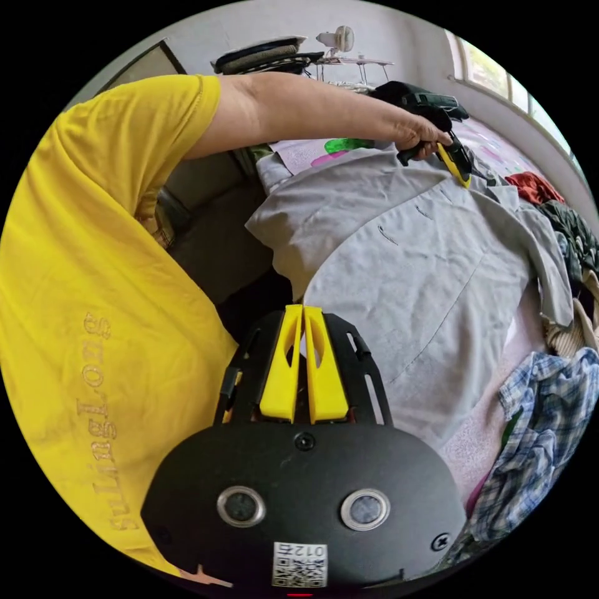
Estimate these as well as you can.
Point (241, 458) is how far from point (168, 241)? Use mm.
about 2102 millimeters

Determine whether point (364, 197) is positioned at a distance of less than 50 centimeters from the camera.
yes

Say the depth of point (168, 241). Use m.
about 1.470 meters

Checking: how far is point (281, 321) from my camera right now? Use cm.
about 10.0 centimeters

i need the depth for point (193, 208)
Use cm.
about 166.3 centimeters

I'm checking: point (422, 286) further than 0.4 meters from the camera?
no

